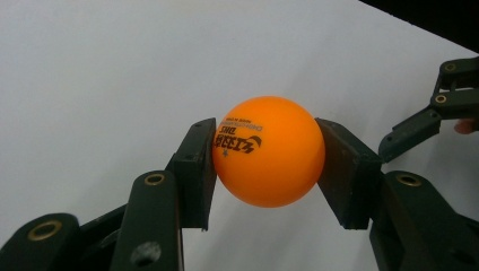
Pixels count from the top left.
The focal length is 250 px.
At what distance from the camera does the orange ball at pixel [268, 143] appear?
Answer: 6.9 cm
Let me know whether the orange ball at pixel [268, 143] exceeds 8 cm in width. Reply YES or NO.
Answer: NO
